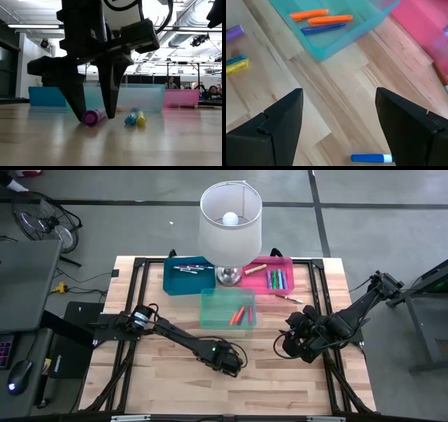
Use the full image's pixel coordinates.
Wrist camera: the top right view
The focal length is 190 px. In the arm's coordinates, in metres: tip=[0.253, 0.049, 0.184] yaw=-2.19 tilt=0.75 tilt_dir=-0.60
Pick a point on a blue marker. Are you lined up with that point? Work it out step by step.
Blue marker: at (369, 158)
Where the gripper would land if it went straight down: (332, 123)
Offset right in the picture: about 0.052 m
Offset up in the picture: about -0.050 m
Picture right, in the arm's axes = (cos(yaw), sin(yaw)) = (cos(-2.19), sin(-2.19)) = (-0.580, -0.814)
Picture up, in the arm's axes = (-sin(yaw), cos(yaw)) = (0.814, -0.580)
Move = offset right * picture right + offset up * picture up = 0.052 * (-0.580, -0.814) + (-0.050) * (0.814, -0.580) = (-0.071, -0.013) m
New position = tip + move = (0.253, 0.049) + (-0.071, -0.013) = (0.182, 0.036) m
Length of the move = sqrt((-0.071)^2 + (-0.013)^2) = 0.072 m
Lined up (within 0.02 m)? 0.072 >= 0.02, so no
